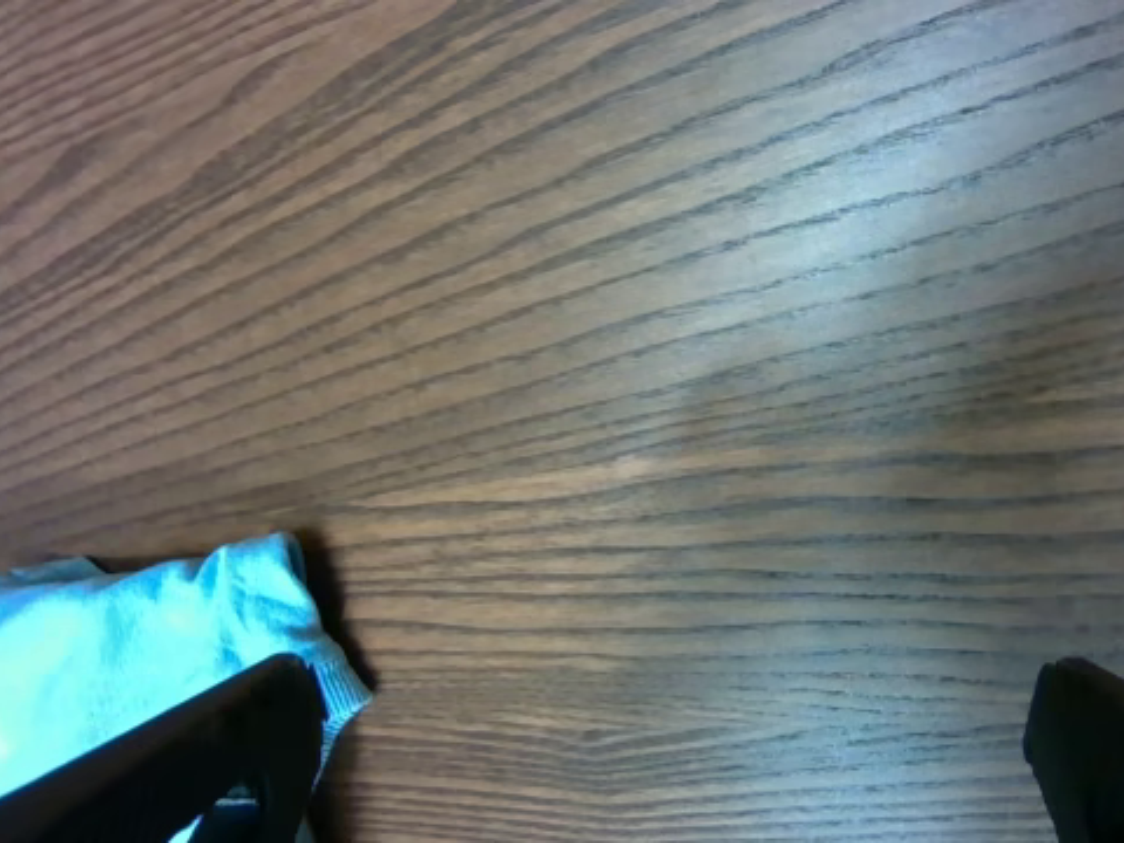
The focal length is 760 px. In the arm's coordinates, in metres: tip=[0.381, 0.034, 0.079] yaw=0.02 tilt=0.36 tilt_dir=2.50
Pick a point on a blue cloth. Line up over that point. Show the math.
Blue cloth: pixel (76, 647)
Where the gripper would land: (785, 495)
Error right in the image ≈ -0.191 m
Error up in the image ≈ -0.053 m
Image right, in the arm's axes = (cos(yaw), sin(yaw)) = (cos(0.02), sin(0.02)) = (1.000, 0.020)
Image up, in the arm's axes = (-sin(yaw), cos(yaw)) = (-0.020, 1.000)
Move = error right · image right + error up · image up = -0.191 · (1.000, 0.020) + (-0.053) · (-0.020, 1.000) = (-0.190, -0.057) m
Target = tip + move = (0.381, 0.034) + (-0.190, -0.057) = (0.191, -0.023) m
Distance to move = √((-0.190)² + (-0.057)²) = 0.198 m
Lined up before moving (within 0.02 m)? 0.198 ≥ 0.02, so no
